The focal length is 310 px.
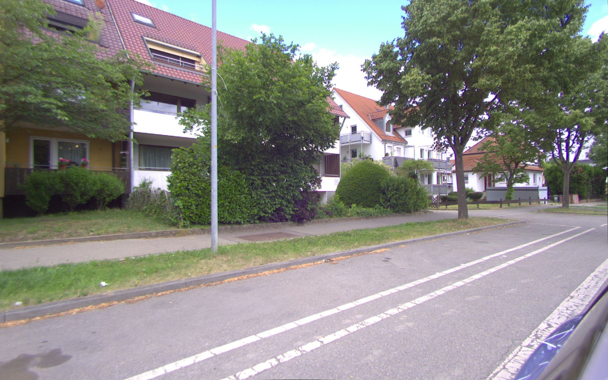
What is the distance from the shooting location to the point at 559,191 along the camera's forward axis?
127ft

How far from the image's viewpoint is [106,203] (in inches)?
606

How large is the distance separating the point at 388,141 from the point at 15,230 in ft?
101

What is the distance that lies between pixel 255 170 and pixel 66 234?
524 centimetres

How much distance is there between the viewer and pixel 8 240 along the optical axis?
6.79 m

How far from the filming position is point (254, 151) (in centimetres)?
1044

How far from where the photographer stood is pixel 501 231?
444 inches

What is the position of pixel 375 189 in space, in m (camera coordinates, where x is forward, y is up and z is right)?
(16.07, -0.16, 3.85)

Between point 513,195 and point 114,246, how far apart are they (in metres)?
33.4

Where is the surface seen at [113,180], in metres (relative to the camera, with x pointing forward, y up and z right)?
(13.24, 0.24, -7.85)

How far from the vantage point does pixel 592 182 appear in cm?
3899

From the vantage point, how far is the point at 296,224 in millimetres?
11509

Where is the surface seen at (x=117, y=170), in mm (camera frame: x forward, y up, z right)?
(14319, 689, -8334)

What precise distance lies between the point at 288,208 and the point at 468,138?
8207mm

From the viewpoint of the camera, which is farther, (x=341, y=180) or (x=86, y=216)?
(x=341, y=180)

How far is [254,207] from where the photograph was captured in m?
10.4

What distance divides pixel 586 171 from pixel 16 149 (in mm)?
50300

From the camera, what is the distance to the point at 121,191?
13.5 meters

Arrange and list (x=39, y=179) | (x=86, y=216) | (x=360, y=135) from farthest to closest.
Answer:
(x=360, y=135) > (x=39, y=179) > (x=86, y=216)

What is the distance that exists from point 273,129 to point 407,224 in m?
6.02

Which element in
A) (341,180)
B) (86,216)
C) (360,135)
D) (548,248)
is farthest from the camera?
(360,135)

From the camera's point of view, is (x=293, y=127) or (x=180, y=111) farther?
(x=180, y=111)

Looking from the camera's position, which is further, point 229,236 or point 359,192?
point 359,192
